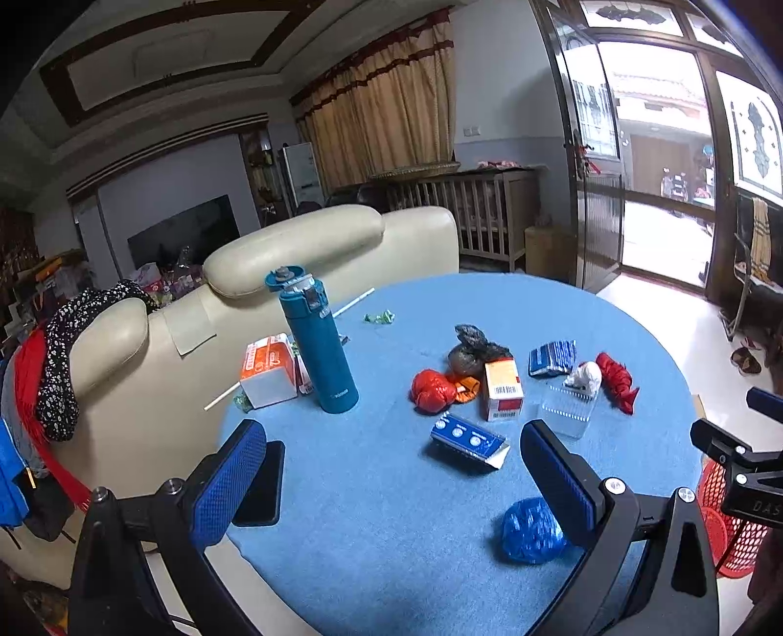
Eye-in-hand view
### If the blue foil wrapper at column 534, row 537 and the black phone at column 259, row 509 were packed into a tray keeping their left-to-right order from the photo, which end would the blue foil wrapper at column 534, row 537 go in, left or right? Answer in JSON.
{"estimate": "right"}

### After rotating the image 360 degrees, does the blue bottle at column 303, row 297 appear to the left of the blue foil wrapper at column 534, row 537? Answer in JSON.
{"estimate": "yes"}

